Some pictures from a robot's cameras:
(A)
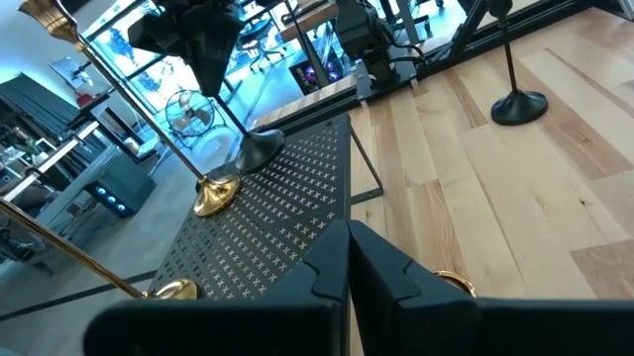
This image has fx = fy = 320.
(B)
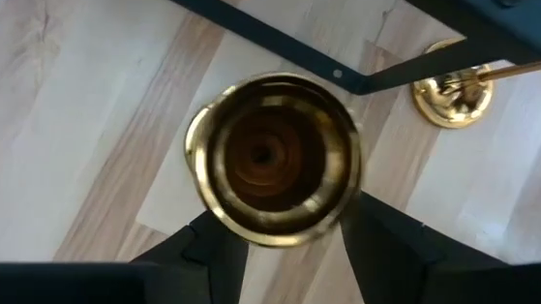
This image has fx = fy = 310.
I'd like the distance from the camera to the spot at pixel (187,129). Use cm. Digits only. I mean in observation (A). 390.6
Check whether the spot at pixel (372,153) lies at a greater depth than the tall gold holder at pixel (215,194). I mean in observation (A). yes
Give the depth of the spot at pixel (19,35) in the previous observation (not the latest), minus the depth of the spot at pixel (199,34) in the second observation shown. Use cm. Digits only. 332.0
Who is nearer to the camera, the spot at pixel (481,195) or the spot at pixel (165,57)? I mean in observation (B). spot at pixel (165,57)
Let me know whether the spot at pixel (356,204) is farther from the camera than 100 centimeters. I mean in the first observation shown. no
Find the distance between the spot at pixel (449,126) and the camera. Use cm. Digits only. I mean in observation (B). 23.6
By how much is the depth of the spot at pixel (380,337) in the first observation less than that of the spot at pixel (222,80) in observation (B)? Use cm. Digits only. 14.7
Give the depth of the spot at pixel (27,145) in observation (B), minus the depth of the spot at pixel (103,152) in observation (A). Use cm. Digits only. -326.7
